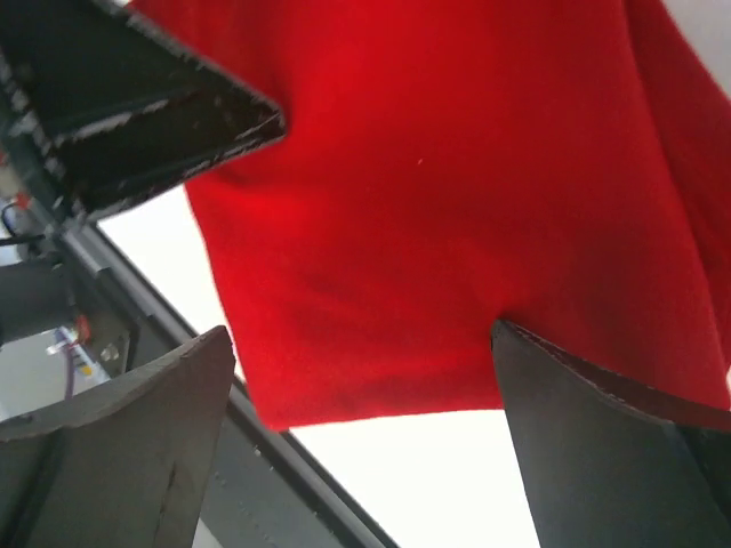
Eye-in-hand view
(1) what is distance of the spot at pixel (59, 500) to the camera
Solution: roughly 2.6 inches
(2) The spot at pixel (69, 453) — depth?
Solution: roughly 2.6 inches
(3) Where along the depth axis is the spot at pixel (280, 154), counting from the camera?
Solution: roughly 7.1 inches
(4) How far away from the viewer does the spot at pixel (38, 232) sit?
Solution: roughly 15.6 inches
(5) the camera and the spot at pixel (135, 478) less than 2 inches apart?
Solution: no
